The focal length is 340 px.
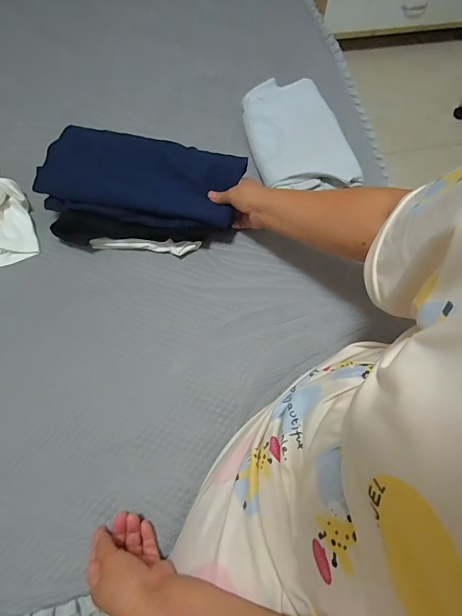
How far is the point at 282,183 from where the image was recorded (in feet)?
2.052

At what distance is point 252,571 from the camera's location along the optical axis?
1.106ft

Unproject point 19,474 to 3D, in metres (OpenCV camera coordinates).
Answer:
(-0.283, 0.222, 0.459)

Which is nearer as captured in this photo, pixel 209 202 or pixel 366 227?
pixel 366 227

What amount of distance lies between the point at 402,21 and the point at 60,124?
5.017 ft

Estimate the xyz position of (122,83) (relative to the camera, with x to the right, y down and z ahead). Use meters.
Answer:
(-0.256, -0.530, 0.815)

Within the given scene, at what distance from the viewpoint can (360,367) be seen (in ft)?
1.188

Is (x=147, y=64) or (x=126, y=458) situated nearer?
(x=126, y=458)

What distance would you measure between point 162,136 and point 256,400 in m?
0.574

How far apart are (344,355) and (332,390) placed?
0.213ft

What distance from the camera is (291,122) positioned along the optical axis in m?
0.646

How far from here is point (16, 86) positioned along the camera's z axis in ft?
2.509

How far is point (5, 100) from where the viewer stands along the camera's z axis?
28.78 inches

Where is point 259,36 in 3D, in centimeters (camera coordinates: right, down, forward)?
(6.9, -65.2, 82.6)

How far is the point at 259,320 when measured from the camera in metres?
0.555

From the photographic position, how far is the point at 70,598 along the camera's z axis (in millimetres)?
405

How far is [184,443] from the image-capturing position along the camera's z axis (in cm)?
48.4

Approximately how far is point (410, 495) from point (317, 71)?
0.889 m

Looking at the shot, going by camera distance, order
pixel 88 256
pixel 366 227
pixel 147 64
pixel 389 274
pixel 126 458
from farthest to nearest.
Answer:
pixel 147 64 → pixel 88 256 → pixel 126 458 → pixel 366 227 → pixel 389 274

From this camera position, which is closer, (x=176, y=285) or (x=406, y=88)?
(x=176, y=285)

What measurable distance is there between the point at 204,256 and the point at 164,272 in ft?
0.242

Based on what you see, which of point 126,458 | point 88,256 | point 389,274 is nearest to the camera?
point 389,274

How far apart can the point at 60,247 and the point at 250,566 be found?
555 mm
